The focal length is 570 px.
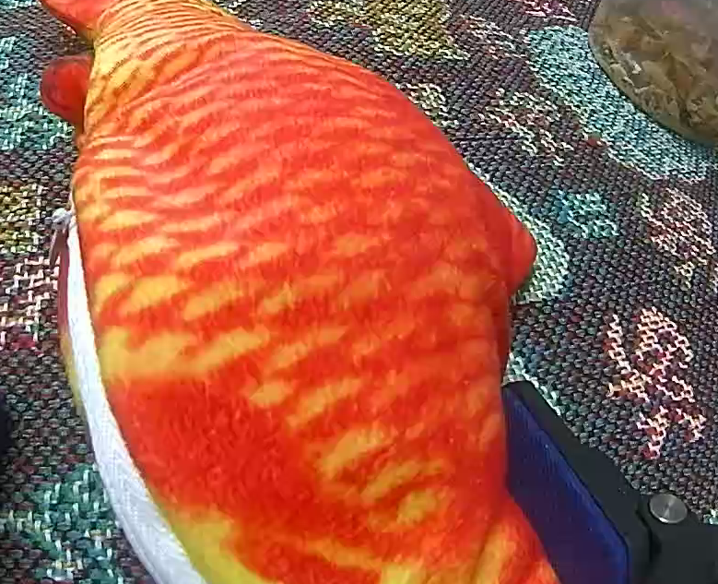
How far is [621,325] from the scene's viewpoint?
0.170m

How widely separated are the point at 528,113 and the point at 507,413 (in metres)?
0.144

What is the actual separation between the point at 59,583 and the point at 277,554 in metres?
0.067

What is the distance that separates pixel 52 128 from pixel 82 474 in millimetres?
114

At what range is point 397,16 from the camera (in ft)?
0.751

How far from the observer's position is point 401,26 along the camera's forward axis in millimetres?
226

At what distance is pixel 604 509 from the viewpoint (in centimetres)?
8.0

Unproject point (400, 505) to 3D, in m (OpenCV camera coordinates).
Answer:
(0.007, 0.030, 0.078)

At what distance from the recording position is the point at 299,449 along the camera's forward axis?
0.246 ft

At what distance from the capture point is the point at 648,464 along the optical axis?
0.148 metres

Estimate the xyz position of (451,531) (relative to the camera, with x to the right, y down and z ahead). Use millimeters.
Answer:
(15, 36, 80)

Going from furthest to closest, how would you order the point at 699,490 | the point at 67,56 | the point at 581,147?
the point at 581,147, the point at 67,56, the point at 699,490

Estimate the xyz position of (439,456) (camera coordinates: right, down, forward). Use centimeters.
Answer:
(1.3, 2.4, 8.3)

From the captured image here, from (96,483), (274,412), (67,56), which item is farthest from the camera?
(67,56)

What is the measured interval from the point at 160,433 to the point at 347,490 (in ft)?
0.088

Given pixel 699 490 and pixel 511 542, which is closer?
pixel 511 542

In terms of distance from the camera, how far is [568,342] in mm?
163

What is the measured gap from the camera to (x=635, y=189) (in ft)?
0.668

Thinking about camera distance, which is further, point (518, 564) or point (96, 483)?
point (96, 483)

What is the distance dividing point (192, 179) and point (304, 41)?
146mm

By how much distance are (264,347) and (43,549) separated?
0.080 meters

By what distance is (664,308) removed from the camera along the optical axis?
0.177m

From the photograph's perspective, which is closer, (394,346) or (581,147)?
(394,346)
